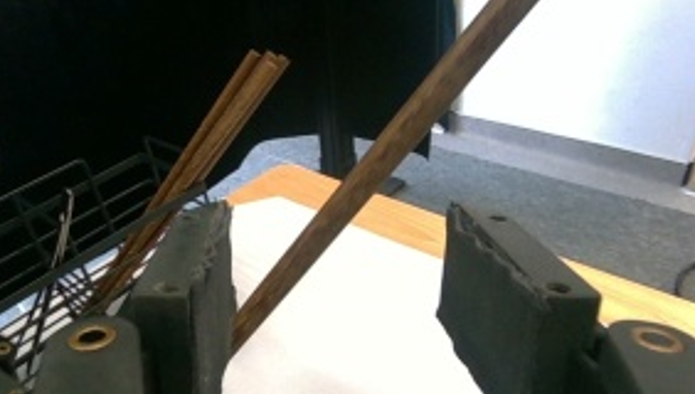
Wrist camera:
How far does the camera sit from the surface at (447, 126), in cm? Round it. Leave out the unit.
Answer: 208
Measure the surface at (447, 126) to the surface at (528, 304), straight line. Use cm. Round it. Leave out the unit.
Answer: 206
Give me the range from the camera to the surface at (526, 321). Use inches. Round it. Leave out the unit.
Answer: 3
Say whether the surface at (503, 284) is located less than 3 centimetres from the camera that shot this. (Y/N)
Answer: N
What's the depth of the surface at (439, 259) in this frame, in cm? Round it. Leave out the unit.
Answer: 47
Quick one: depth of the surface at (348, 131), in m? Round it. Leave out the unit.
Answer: 1.65
